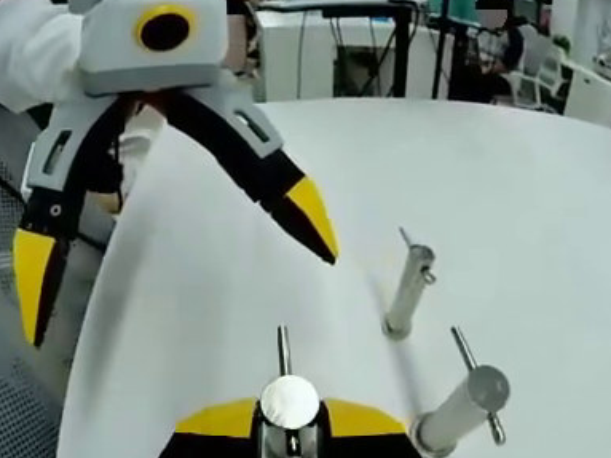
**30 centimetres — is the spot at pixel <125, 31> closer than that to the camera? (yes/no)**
yes

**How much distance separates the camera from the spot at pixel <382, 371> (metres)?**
0.173 metres

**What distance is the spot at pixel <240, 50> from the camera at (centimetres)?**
335.1 centimetres

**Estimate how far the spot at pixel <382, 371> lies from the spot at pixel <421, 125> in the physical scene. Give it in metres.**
0.378 metres

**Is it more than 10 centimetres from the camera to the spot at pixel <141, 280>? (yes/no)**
yes

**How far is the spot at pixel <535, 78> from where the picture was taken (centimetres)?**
175.7 centimetres

